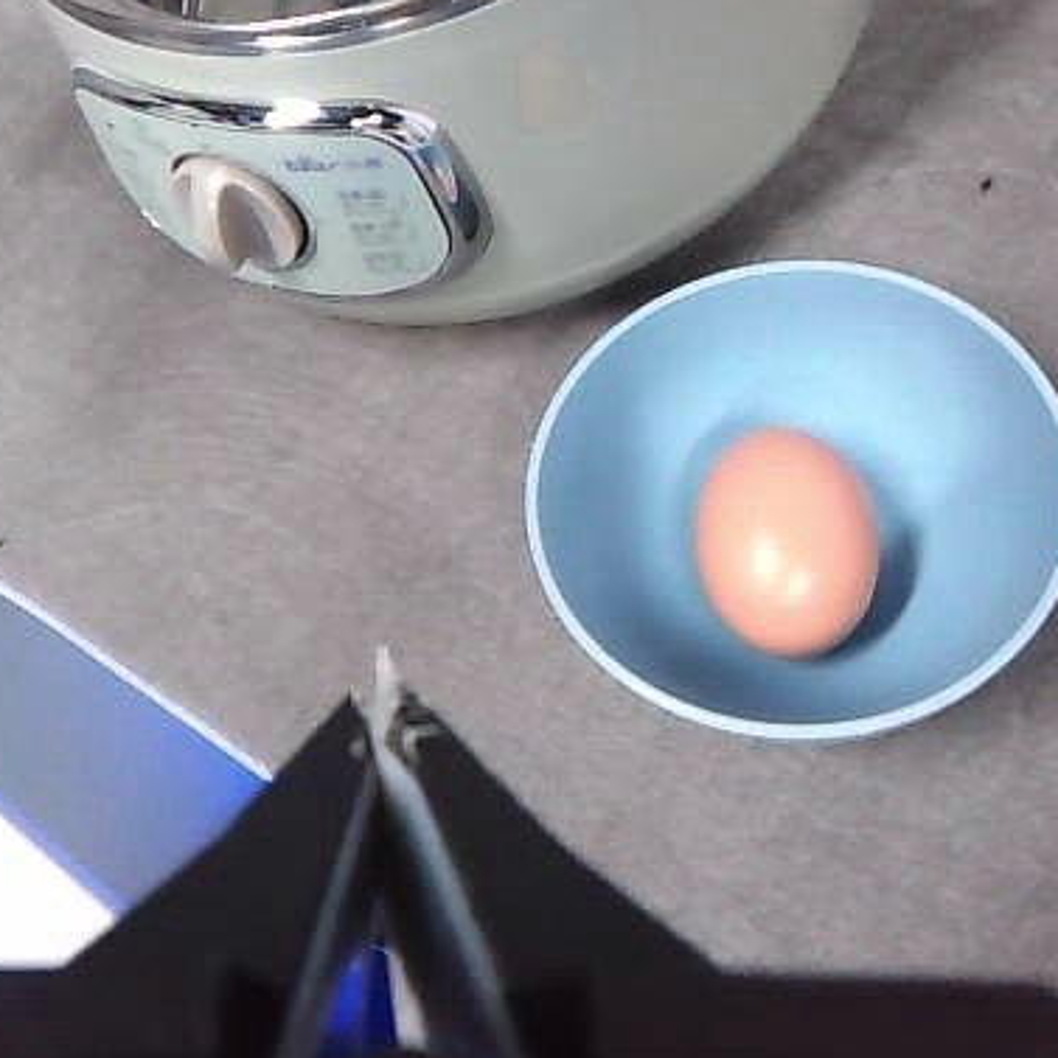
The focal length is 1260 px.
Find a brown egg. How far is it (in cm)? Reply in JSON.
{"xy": [787, 543], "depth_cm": 30.2}
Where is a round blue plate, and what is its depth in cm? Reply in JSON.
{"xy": [994, 385], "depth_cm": 29.5}
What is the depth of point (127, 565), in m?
0.404
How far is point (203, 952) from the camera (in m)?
0.080
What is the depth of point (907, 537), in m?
0.321
